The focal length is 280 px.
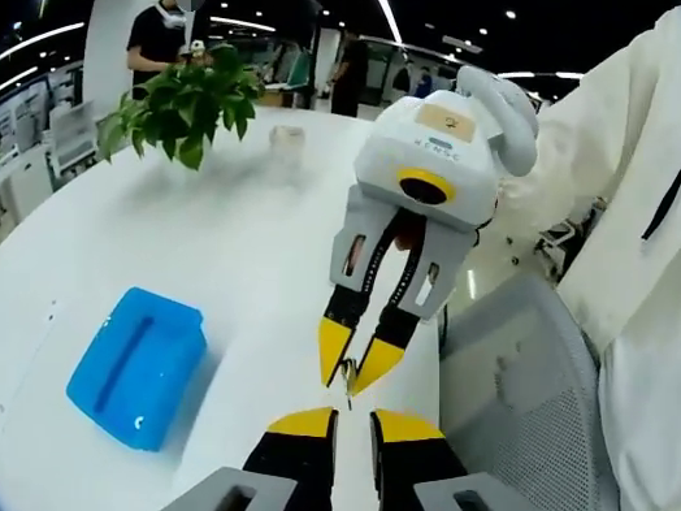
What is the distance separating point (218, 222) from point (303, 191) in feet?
0.704

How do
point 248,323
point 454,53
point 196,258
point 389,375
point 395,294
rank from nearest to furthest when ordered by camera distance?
point 395,294 → point 389,375 → point 248,323 → point 196,258 → point 454,53

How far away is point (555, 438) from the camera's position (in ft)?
0.501

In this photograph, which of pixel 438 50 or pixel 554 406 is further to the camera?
pixel 438 50

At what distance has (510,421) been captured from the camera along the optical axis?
20.8 centimetres

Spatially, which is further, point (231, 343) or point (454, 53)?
point (454, 53)

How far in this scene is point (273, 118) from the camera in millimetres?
1205

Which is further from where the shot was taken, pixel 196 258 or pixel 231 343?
pixel 196 258

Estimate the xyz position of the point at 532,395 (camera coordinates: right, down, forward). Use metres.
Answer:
(0.196, 0.142, 0.204)

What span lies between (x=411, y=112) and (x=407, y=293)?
3.85 inches

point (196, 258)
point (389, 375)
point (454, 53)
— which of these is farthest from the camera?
point (454, 53)

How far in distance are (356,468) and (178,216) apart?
20.53 inches

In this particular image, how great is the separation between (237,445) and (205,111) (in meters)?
0.558

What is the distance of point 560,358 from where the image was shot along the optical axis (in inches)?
7.80

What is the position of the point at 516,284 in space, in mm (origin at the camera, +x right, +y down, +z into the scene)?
(221, 33, 294)

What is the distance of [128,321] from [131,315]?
0.034 feet

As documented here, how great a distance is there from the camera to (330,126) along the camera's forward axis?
3.906ft

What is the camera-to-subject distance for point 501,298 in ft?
1.007

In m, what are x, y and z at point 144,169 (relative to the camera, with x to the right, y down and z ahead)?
(-0.587, -0.266, 0.642)

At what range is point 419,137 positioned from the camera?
0.097 meters

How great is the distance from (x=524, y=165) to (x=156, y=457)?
0.368m

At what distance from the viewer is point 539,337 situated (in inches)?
9.18

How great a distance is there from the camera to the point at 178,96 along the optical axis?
1.318 feet
